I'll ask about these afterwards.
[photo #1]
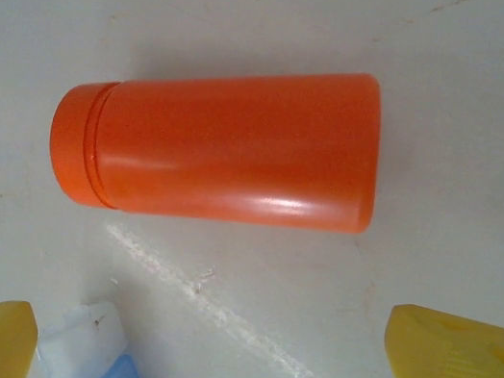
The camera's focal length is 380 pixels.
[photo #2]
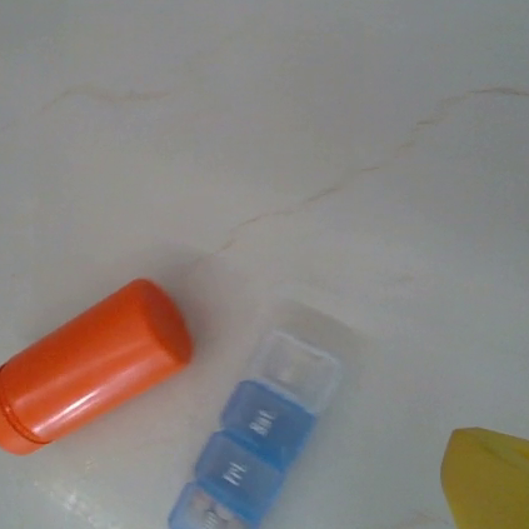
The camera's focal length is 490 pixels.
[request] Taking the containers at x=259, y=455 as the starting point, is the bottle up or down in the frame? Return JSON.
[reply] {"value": "up"}
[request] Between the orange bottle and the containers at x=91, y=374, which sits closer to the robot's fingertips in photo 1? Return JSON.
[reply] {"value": "orange bottle"}
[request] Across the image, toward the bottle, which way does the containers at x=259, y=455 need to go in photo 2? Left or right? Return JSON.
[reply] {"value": "left"}
